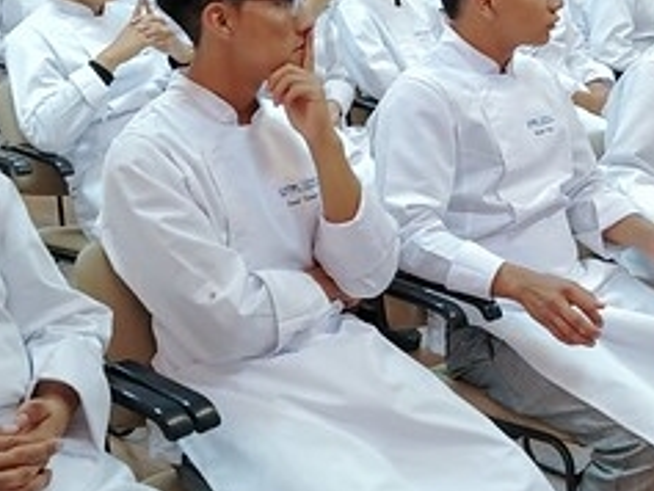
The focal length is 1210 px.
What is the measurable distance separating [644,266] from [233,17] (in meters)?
0.99

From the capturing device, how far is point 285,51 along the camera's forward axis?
67.5 inches

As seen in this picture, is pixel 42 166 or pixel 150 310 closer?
pixel 150 310

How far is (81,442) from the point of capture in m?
1.47

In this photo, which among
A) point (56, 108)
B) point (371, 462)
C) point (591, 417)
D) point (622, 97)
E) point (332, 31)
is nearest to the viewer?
point (371, 462)

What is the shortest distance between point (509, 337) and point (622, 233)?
410 millimetres

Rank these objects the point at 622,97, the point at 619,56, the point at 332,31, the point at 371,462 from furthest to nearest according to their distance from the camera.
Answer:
the point at 619,56, the point at 332,31, the point at 622,97, the point at 371,462

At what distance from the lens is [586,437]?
186 cm

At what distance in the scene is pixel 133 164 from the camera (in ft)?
5.35

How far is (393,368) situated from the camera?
1.69m

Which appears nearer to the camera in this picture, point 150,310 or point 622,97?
point 150,310

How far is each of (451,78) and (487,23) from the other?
0.39 ft

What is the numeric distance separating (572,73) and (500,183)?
2.56 meters

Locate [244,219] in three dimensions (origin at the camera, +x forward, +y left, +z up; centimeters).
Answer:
(172, 11, 4)

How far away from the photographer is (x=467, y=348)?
2005 millimetres

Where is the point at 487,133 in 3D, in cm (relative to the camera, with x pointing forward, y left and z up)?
(207, -28, 19)

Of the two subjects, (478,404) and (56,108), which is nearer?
(478,404)

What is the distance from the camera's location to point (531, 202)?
6.89ft

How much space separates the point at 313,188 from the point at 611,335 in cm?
55

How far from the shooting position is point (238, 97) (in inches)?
68.7

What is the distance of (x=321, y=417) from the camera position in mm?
1609

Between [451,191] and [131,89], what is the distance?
1.29 m

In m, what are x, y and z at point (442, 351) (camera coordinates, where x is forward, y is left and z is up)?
(2.11, -0.20, -0.19)
